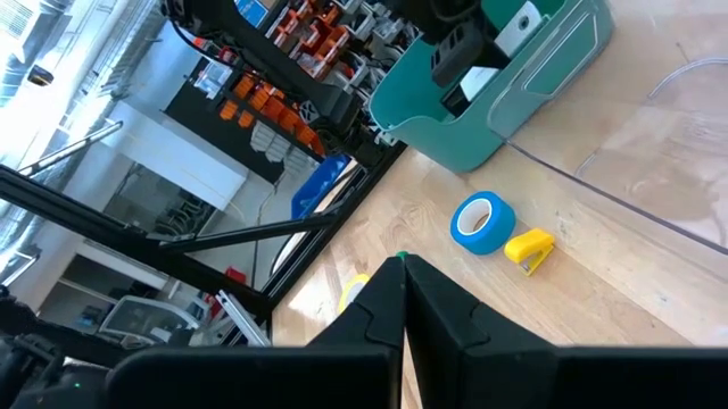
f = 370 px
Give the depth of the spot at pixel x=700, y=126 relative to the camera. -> approximately 0.271 m
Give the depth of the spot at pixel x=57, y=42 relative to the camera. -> approximately 3.506 m
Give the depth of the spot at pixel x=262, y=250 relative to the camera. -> approximately 3.688 m
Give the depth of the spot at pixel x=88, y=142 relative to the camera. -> approximately 4.136 m
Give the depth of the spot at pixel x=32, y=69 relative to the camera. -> approximately 3.474 m
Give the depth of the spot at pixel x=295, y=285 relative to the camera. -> approximately 0.697 m
